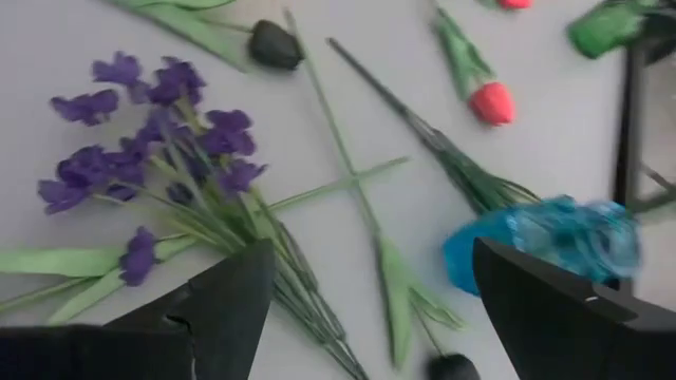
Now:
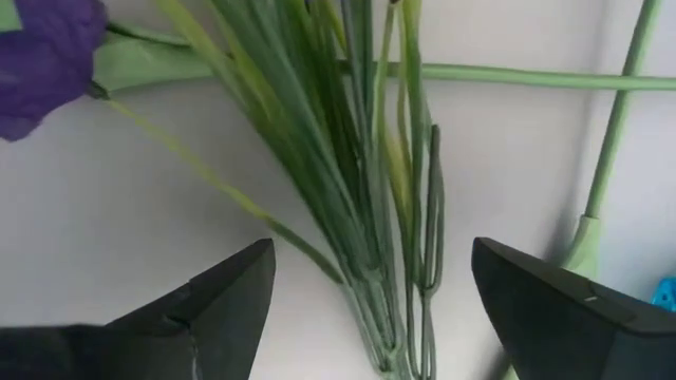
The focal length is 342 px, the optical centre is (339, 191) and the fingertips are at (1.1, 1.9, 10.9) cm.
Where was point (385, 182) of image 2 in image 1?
[275, 252]
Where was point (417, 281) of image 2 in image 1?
[311, 289]
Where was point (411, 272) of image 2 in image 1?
[306, 286]
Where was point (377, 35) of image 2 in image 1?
[247, 203]
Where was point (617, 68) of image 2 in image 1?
[346, 174]
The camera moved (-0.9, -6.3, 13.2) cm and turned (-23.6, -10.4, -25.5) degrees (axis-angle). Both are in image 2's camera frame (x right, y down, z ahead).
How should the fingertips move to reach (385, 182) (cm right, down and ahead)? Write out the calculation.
Match in image 1: (275, 252)
Lens distortion: small
With the camera's turn undone = (275, 252) rotated by (23.6, 10.4, 25.5) degrees = (347, 93)
Parallax in y = 93 - 182 = -89 px
Pixels from centre = 93 - 191 = -98 px
Depth = (focal length * move down - pixels from centre * move ahead) / parallax = (342 * (-6.3) - (-98) * 13.2) / (-89) = (-2154.6 - (-1293.6)) / (-89) = -861 / (-89) = 9.7 cm
Right of the camera = (x - centre x) * depth / focal length = (385 - 339) * 9.7 / 342 = 1.3 cm
Down from the camera = (y - centre y) * depth / focal length = (182 - 191) * 9.7 / 342 = -0.3 cm
Offset = (right, down, depth) - fingertips = (1.3, -0.3, 9.7) - (1.1, 1.9, 10.9) = (0.2, -2.2, -1.2) cm
Between the fingers? no
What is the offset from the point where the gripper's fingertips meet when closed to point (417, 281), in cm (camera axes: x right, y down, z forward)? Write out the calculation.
Match in image 1: (311, 289)
Lens distortion: small
With the camera's turn undone = (311, 289) rotated by (23.6, 10.4, 25.5) degrees = (364, 142)
Parallax in y = 142 - 281 = -139 px
Pixels from centre = 142 - 191 = -49 px
Depth = (focal length * move down - pixels from centre * move ahead) / parallax = (342 * (-6.3) - (-49) * 13.2) / (-139) = (-2154.6 - (-646.8)) / (-139) = -1507.8 / (-139) = 10.8 cm
Right of the camera = (x - centre x) * depth / focal length = (417 - 339) * 10.8 / 342 = 2.5 cm
Down from the camera = (y - centre y) * depth / focal length = (281 - 191) * 10.8 / 342 = 2.8 cm
Offset = (right, down, depth) - fingertips = (2.5, 2.8, 10.8) - (1.1, 1.9, 10.9) = (1.4, 0.9, -0.1) cm
Between the fingers? yes
